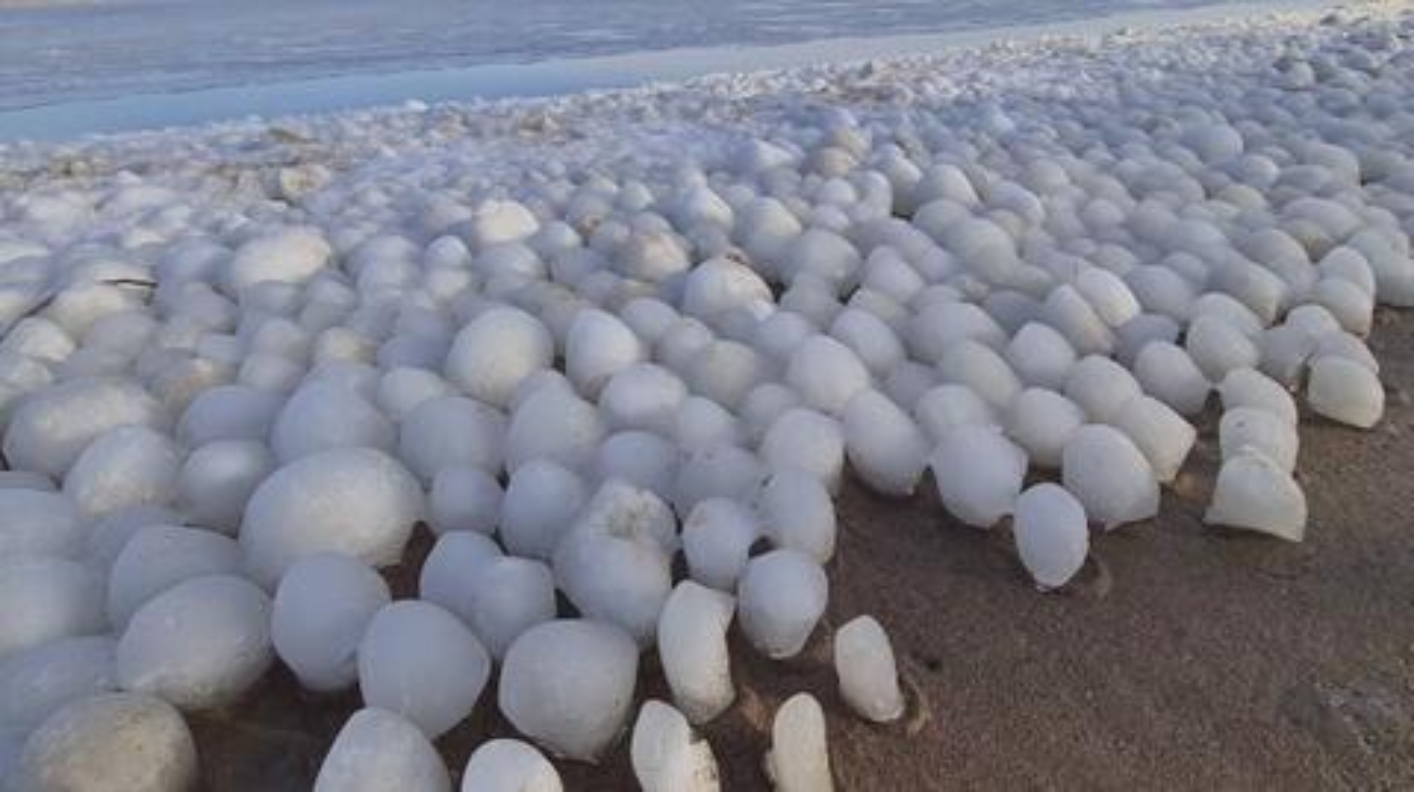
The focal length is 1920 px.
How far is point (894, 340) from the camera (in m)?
2.162
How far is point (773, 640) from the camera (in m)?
1.648
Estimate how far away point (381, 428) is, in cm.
196.0
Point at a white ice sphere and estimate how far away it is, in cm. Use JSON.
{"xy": [331, 510], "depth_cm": 174.5}
